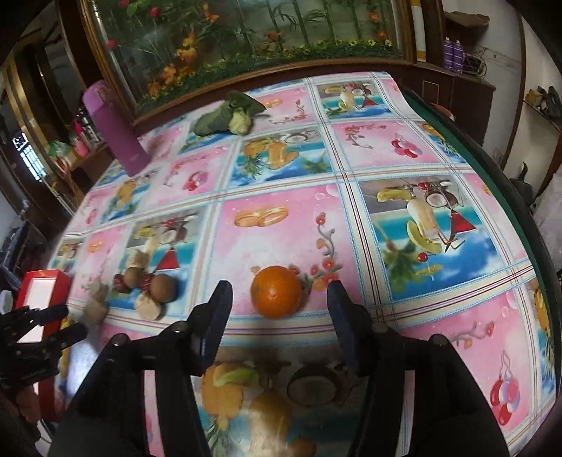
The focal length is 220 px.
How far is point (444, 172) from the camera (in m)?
0.191
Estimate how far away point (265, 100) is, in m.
0.383
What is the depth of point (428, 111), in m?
0.284
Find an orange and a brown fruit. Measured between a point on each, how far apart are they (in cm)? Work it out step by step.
Orange: pixel (276, 289), depth ≈ 12.7 cm
Brown fruit: pixel (162, 284), depth ≈ 16.1 cm
Difference across the image ≈ 9.7 cm
Depth difference = 16.1 − 12.7 = 3.4 cm
Total distance = √(difference across the image² + depth difference²) = √(9.7² + 3.4²) = 10.3 cm
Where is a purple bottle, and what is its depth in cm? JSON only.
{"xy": [112, 115], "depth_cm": 27.3}
